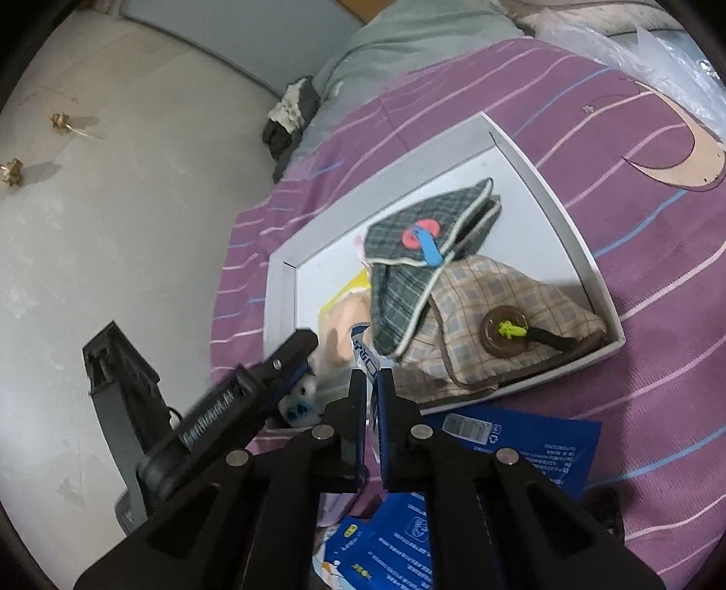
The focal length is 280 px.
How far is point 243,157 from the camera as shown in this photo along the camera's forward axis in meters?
0.64

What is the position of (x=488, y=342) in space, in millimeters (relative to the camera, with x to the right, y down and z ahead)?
(53, 17, 115)

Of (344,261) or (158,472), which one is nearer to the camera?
(158,472)

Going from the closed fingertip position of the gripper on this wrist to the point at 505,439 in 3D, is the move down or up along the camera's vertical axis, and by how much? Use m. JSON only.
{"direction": "down", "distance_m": 0.032}

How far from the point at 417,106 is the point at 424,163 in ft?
0.31

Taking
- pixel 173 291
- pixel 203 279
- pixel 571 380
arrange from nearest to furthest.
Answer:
pixel 571 380 < pixel 173 291 < pixel 203 279

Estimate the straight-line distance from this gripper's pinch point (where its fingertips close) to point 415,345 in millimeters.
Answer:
32

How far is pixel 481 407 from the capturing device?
134 millimetres

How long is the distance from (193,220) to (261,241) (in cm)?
30.0

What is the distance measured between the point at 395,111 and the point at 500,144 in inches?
5.72

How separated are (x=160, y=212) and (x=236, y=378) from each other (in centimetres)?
52.8

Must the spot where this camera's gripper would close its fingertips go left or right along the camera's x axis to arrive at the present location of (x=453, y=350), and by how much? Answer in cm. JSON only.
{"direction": "right", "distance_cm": 3.8}

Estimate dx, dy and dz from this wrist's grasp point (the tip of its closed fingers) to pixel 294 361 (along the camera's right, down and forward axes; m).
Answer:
(-0.047, -0.001, 0.035)

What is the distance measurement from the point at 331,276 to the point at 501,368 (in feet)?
0.66

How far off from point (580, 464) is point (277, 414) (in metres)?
0.22

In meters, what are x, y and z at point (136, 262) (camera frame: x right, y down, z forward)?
(-0.427, -0.078, 0.375)

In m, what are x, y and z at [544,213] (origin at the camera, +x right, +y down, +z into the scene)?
(0.118, -0.061, 0.154)

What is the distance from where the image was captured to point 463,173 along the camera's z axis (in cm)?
20.5

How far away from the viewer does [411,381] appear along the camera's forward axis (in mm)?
141

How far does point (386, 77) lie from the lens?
15.41 inches

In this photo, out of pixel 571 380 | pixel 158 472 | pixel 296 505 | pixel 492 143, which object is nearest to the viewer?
pixel 296 505

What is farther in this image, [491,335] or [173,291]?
[173,291]

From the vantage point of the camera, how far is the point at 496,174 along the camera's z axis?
18.5 centimetres

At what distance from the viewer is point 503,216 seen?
17.4 cm

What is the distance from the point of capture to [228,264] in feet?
1.32

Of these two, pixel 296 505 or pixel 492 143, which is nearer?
pixel 296 505

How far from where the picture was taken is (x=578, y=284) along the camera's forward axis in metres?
0.13
